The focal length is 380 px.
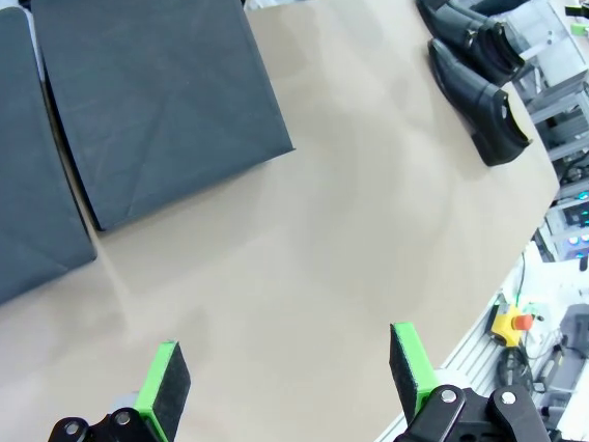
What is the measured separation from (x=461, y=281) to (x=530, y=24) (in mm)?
2781

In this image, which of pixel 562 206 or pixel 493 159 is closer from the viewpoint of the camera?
pixel 493 159

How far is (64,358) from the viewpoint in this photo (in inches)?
11.94

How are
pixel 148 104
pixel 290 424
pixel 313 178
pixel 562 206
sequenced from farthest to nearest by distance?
pixel 562 206 → pixel 313 178 → pixel 290 424 → pixel 148 104

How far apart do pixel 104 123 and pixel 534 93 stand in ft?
12.31

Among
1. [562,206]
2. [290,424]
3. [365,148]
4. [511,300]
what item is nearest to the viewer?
[290,424]

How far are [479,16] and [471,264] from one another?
550 millimetres

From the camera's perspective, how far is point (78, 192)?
319 millimetres

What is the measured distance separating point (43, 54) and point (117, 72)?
0.07m

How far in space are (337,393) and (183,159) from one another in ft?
1.07

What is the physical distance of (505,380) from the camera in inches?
29.19

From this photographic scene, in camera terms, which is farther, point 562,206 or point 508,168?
point 562,206

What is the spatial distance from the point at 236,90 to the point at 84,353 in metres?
0.30

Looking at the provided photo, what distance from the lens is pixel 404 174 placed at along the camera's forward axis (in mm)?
553

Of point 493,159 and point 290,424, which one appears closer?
point 290,424

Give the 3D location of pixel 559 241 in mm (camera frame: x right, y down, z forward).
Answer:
(2052, 135, 2407)

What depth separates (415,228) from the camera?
0.54 metres

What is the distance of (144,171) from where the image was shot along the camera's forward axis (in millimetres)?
316

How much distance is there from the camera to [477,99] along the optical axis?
609mm

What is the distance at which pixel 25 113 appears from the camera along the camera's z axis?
0.815ft

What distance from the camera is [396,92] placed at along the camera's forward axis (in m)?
0.59

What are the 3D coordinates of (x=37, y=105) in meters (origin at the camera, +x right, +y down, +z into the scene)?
(-0.214, -0.100, 0.254)

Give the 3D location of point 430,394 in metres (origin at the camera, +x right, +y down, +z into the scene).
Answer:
(0.037, 0.046, 0.089)
